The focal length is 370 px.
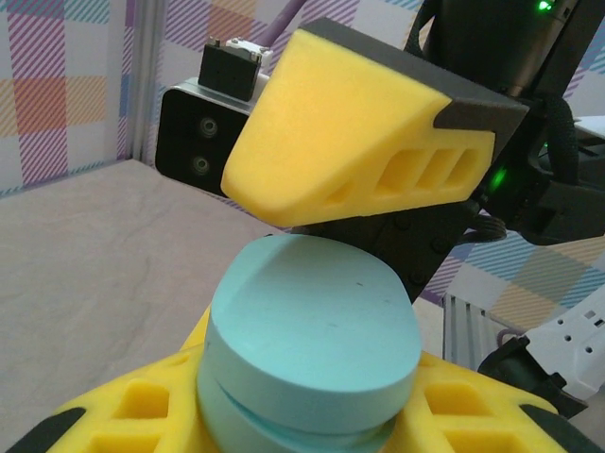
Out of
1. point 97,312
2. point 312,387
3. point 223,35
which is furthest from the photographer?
point 223,35

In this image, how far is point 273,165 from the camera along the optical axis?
0.064 meters

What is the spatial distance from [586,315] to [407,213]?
13.57 inches

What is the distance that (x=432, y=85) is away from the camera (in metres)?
0.065

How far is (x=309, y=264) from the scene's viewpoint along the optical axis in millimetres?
81

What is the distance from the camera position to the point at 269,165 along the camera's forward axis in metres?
0.064

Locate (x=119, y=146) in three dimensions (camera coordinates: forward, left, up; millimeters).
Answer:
(809, 389, 178)

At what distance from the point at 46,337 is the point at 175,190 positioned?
0.399 meters

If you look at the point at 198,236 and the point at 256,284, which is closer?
the point at 256,284

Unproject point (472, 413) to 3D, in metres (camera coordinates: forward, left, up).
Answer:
(0.065, -0.031, -0.033)

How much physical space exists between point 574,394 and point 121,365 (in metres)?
0.451

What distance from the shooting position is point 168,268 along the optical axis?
0.547 meters

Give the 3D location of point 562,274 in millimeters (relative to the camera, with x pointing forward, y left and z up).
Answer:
(640, -463, -81)

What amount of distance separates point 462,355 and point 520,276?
0.201m

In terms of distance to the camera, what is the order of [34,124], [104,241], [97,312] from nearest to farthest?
[97,312], [104,241], [34,124]

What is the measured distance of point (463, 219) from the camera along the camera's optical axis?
0.121 meters

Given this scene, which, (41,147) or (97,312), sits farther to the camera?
(41,147)

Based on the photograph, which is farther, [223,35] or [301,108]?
[223,35]

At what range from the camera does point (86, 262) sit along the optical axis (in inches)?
19.94

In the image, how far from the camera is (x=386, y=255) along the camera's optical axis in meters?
0.135

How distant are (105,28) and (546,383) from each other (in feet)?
2.710

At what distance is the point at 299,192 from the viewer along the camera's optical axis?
0.061 m

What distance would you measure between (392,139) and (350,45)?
0.86 inches
